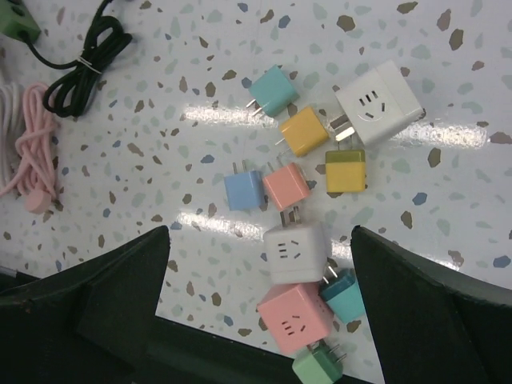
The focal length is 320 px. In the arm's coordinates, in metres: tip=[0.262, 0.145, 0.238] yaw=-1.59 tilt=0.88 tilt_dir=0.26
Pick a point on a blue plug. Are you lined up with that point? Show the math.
Blue plug: pixel (244, 187)
Where the gripper would land if lowered straight down: (324, 204)
Offset right in the image ≈ -0.088 m
Offset up in the image ≈ 0.019 m
Image right, in the arm's axes = (cos(yaw), sin(yaw)) = (cos(-1.59), sin(-1.59)) = (-0.019, -1.000)
Image up, in the arm's axes = (-sin(yaw), cos(yaw)) = (1.000, -0.019)
Move = offset right · image right + offset up · image up = -0.088 · (-0.019, -1.000) + 0.019 · (1.000, -0.019) = (0.021, 0.088) m
Target = tip + move = (0.262, 0.145) + (0.021, 0.088) = (0.283, 0.233) m
Length of the move = √(0.021² + 0.088²) = 0.090 m
Lined up (within 0.02 m)? 0.090 ≥ 0.02, so no
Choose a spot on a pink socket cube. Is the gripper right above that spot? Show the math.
Pink socket cube: pixel (298, 318)
Where the gripper would land if lowered straight down: (324, 204)
Offset right in the image ≈ -0.018 m
Offset up in the image ≈ -0.115 m
Image right, in the arm's axes = (cos(yaw), sin(yaw)) = (cos(-1.59), sin(-1.59)) = (-0.019, -1.000)
Image up, in the arm's axes = (-sin(yaw), cos(yaw)) = (1.000, -0.019)
Move = offset right · image right + offset up · image up = -0.018 · (-0.019, -1.000) + (-0.115) · (1.000, -0.019) = (-0.115, 0.020) m
Target = tip + move = (0.262, 0.145) + (-0.115, 0.020) = (0.147, 0.165) m
Length of the move = √((-0.115)² + 0.020²) = 0.117 m
Lined up (within 0.02 m)? 0.117 ≥ 0.02, so no
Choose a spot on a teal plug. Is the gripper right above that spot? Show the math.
Teal plug: pixel (273, 91)
Where the gripper would land if lowered straight down: (324, 204)
Offset right in the image ≈ -0.052 m
Offset up in the image ≈ 0.126 m
Image right, in the arm's axes = (cos(yaw), sin(yaw)) = (cos(-1.59), sin(-1.59)) = (-0.019, -1.000)
Image up, in the arm's axes = (-sin(yaw), cos(yaw)) = (1.000, -0.019)
Move = offset right · image right + offset up · image up = -0.052 · (-0.019, -1.000) + 0.126 · (1.000, -0.019) = (0.127, 0.050) m
Target = tip + move = (0.262, 0.145) + (0.127, 0.050) = (0.389, 0.195) m
Length of the move = √(0.127² + 0.050²) = 0.136 m
Lined up (within 0.02 m)? 0.136 ≥ 0.02, so no
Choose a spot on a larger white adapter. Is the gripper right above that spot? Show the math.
Larger white adapter: pixel (379, 104)
Where the gripper would land if lowered straight down: (324, 204)
Offset right in the image ≈ 0.058 m
Offset up in the image ≈ 0.097 m
Image right, in the arm's axes = (cos(yaw), sin(yaw)) = (cos(-1.59), sin(-1.59)) = (-0.019, -1.000)
Image up, in the arm's axes = (-sin(yaw), cos(yaw)) = (1.000, -0.019)
Move = offset right · image right + offset up · image up = 0.058 · (-0.019, -1.000) + 0.097 · (1.000, -0.019) = (0.096, -0.060) m
Target = tip + move = (0.262, 0.145) + (0.096, -0.060) = (0.358, 0.085) m
Length of the move = √(0.096² + (-0.060)²) = 0.113 m
Lined up (within 0.02 m)? 0.113 ≥ 0.02, so no
